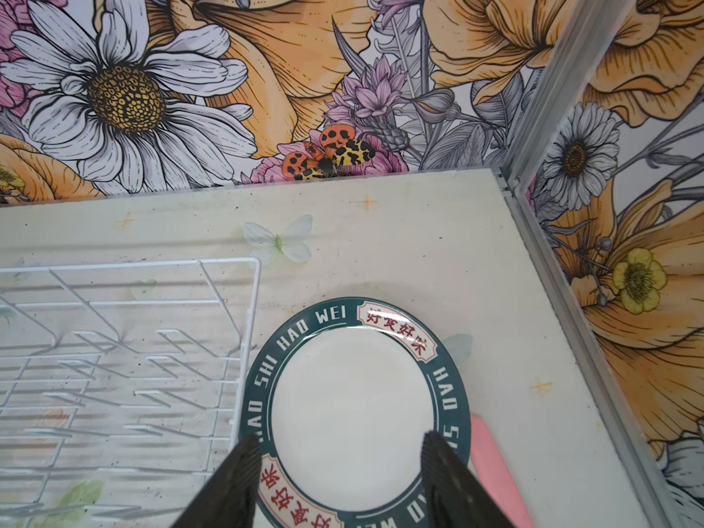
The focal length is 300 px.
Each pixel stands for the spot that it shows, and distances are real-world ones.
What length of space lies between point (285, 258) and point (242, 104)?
0.207 m

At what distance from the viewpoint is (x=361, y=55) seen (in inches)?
14.88

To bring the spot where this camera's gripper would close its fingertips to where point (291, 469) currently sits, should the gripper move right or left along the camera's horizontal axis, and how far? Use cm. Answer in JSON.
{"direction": "left", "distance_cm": 4.8}

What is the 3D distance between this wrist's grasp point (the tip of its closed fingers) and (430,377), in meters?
0.205

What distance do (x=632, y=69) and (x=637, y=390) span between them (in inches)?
12.46

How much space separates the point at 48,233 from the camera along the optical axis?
440 mm

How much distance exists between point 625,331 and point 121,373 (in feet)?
1.871

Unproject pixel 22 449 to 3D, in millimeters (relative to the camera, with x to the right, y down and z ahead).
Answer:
(-338, 177, 279)

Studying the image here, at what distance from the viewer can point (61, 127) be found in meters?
0.413

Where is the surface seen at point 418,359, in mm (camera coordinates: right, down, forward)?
(63, 88, 286)

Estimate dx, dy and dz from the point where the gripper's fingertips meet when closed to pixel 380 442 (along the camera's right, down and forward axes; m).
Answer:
(0.030, 0.095, 0.168)

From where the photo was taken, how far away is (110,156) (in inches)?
17.90

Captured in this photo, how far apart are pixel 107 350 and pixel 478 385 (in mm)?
423

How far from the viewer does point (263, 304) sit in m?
0.365

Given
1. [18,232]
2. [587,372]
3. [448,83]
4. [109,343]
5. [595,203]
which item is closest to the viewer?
[587,372]

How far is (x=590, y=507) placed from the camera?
25.0cm

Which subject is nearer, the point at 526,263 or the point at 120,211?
the point at 526,263

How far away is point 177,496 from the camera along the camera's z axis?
0.847 feet

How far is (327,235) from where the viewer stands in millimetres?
422

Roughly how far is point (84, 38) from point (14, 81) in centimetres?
12.3

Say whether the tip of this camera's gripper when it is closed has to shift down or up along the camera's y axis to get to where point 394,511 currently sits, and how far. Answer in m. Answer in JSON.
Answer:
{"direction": "down", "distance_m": 0.125}

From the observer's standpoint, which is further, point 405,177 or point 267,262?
point 405,177

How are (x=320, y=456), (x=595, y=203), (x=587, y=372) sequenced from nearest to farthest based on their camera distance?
(x=320, y=456) → (x=587, y=372) → (x=595, y=203)

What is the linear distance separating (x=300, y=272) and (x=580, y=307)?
1.230 ft

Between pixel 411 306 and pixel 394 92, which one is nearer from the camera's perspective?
pixel 411 306

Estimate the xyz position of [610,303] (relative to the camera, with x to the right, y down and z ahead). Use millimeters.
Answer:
(303, 45, 359)

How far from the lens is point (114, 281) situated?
0.389 m
